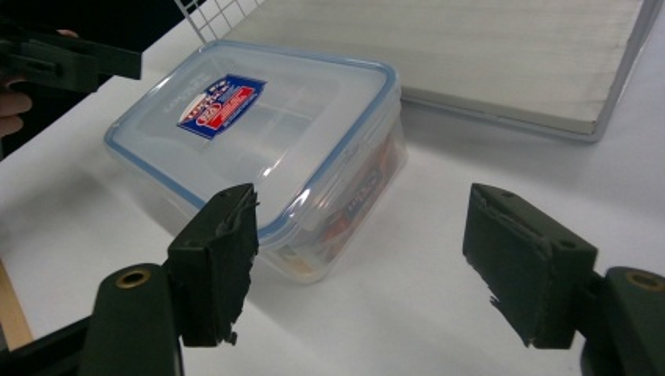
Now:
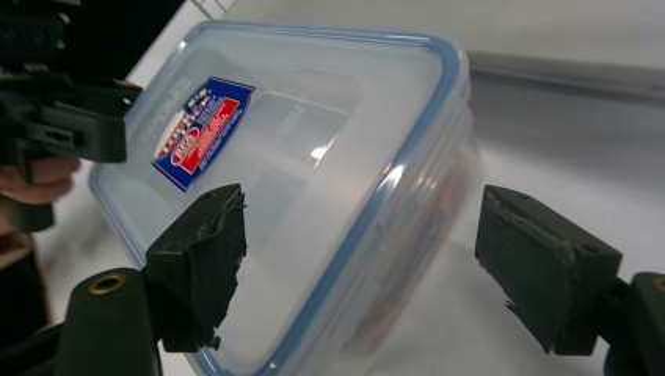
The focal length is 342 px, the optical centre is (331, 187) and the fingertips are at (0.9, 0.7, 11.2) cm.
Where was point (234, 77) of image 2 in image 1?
[248, 75]
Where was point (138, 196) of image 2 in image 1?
[162, 147]
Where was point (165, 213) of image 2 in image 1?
[191, 154]
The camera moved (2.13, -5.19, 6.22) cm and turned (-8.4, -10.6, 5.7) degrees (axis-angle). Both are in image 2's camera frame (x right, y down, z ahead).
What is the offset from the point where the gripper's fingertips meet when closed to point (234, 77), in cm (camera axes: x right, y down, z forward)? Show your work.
Match in image 1: (248, 75)
Lens distortion: small
Without the rotation = (248, 75) rotated by (8.4, 10.6, -5.7) degrees = (296, 27)
Shift in x = 296 - 234 = 62 px
Pixels from centre = 296 - 331 = -35 px
Depth = (focal length * move right - pixels from centre * move ahead) / shift = (342 * 2.13 - (-35) * 6.22) / 62 = (728.46 - (-217.7)) / 62 = 946.16 / 62 = 15.3 cm
Right of the camera = (x - centre x) * depth / focal length = (234 - 331) * 15.3 / 342 = -4.3 cm
Down from the camera = (y - centre y) * depth / focal length = (77 - 187) * 15.3 / 342 = -4.9 cm
Offset = (right, down, depth) - fingertips = (-4.3, -4.9, 15.3) - (0.9, 0.7, 11.2) = (-5.2, -5.6, 4.1) cm
If I closed now, would that point be between the fingertips? no
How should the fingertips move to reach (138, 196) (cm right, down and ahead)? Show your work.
Match in image 1: (162, 147)
Lens distortion: small
Without the rotation = (162, 147) rotated by (8.4, 10.6, -5.7) degrees = (227, 113)
Shift in x = 227 - 138 = 89 px
Pixels from centre = 227 - 331 = -104 px
Depth = (focal length * move right - pixels from centre * move ahead) / shift = (342 * 2.13 - (-104) * 6.22) / 89 = (728.46 - (-646.88)) / 89 = 1375.34 / 89 = 15.5 cm
Right of the camera = (x - centre x) * depth / focal length = (138 - 331) * 15.5 / 342 = -8.7 cm
Down from the camera = (y - centre y) * depth / focal length = (196 - 187) * 15.5 / 342 = 0.4 cm
Offset = (right, down, depth) - fingertips = (-8.7, 0.4, 15.5) - (0.9, 0.7, 11.2) = (-9.6, -0.3, 4.3) cm
If I closed now, would that point be between the fingertips? no
